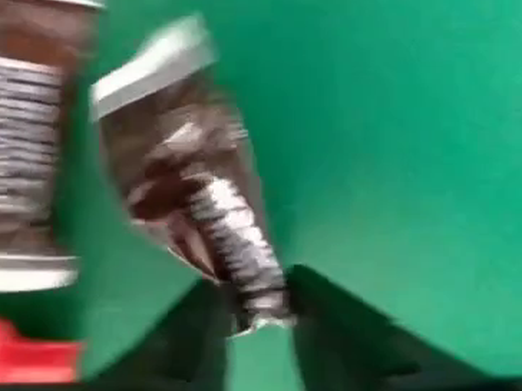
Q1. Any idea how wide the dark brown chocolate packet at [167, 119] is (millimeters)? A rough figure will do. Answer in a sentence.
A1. The dark brown chocolate packet at [167, 119] measures 27 mm across.

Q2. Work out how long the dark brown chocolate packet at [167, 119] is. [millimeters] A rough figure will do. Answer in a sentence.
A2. Measured along its longest side, the dark brown chocolate packet at [167, 119] is about 63 mm.

